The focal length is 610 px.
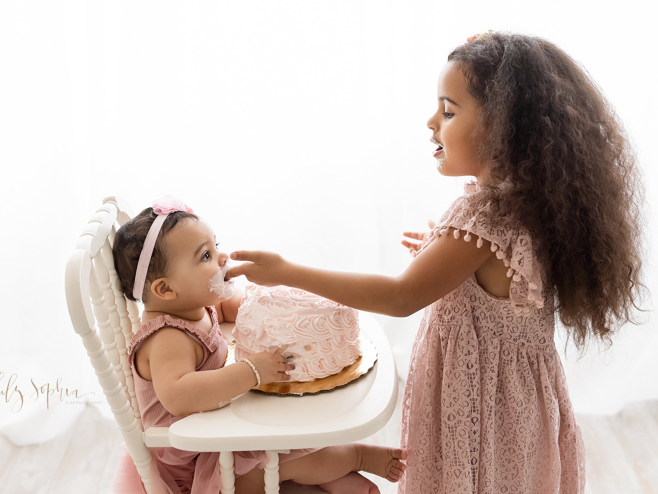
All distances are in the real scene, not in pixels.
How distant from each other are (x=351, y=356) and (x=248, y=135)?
0.97 metres

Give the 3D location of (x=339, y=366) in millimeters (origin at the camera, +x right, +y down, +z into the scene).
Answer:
(18, 199, 1022)

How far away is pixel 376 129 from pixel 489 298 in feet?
3.07

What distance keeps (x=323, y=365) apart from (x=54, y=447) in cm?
128

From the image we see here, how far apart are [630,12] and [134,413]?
1.68 m

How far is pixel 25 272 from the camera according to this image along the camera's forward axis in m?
1.89

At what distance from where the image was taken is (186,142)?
180 cm

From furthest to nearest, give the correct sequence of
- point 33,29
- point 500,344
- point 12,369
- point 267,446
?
point 12,369, point 33,29, point 500,344, point 267,446

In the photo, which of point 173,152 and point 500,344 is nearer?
point 500,344

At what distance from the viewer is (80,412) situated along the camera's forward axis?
79.3 inches

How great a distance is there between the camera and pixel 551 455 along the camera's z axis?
114cm

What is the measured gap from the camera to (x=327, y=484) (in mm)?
1049

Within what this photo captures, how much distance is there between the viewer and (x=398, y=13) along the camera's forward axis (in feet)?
5.72

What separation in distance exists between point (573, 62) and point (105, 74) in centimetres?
127

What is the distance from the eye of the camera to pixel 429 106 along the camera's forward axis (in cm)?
184

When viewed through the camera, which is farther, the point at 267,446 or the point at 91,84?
the point at 91,84

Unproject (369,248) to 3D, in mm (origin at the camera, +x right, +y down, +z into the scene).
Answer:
(131, 5, 2012)

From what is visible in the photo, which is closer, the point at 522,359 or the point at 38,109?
the point at 522,359

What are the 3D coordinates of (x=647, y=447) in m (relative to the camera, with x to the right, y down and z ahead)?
(0.96, 0.60, 1.86)

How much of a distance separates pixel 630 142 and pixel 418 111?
0.77 meters

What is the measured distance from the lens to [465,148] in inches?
39.8

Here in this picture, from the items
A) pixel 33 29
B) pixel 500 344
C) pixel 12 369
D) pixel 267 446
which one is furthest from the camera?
pixel 12 369

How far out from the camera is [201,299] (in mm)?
1055
